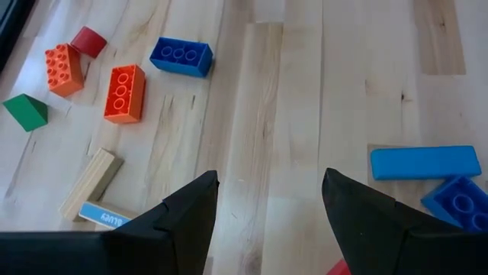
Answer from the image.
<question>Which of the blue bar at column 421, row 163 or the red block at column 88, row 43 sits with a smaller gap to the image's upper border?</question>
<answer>the red block</answer>
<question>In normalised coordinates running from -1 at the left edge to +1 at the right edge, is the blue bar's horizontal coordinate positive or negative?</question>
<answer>positive</answer>
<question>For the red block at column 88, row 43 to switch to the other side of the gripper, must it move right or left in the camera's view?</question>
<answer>right</answer>
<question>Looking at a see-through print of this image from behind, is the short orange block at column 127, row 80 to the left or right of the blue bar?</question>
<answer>right</answer>
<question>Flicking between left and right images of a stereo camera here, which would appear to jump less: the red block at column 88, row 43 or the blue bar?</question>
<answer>the red block</answer>
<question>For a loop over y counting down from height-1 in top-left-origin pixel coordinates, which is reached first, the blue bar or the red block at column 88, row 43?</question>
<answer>the blue bar</answer>
